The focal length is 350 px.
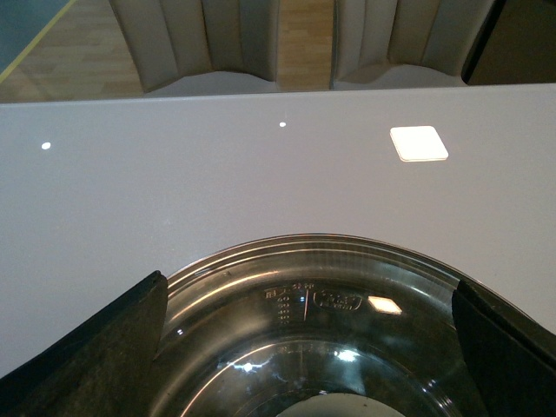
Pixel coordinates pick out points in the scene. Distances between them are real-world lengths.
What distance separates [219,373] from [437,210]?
0.996 ft

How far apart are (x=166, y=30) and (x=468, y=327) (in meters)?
1.22

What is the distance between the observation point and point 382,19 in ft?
3.54

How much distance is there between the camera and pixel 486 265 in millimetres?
346

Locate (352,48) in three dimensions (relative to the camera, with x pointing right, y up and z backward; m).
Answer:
(0.239, 0.526, -1.096)

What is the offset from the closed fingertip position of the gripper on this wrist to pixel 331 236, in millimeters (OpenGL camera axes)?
(22, 8, -96)

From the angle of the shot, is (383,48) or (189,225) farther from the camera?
(383,48)

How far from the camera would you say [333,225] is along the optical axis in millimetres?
384

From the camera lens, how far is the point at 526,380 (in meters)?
0.07

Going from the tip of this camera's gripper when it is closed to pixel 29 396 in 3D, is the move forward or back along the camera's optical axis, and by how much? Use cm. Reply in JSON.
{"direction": "back", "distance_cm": 4.5}

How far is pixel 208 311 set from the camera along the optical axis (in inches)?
7.18

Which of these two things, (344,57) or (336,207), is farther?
(344,57)

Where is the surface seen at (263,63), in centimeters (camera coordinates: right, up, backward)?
(-4.3, 48.1, -111.2)

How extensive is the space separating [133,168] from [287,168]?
0.20 m

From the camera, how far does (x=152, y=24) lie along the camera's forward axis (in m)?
1.03

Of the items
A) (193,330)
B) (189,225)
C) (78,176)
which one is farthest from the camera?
(78,176)

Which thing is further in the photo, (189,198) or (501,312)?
(189,198)

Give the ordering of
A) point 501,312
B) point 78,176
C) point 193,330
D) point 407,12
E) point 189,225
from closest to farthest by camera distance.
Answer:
1. point 501,312
2. point 193,330
3. point 189,225
4. point 78,176
5. point 407,12

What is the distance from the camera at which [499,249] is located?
358 mm

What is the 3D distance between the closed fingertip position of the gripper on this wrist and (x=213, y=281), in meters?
0.09

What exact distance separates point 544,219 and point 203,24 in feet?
3.56

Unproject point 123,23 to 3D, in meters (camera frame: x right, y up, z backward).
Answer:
(-0.441, 0.549, -0.989)

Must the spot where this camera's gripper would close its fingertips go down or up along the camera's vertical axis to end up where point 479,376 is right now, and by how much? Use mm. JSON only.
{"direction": "down", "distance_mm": 19}

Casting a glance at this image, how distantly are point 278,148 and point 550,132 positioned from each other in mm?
382

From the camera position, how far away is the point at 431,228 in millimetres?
379

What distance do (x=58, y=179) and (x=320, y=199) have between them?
13.17 inches

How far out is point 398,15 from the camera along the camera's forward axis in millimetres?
1084
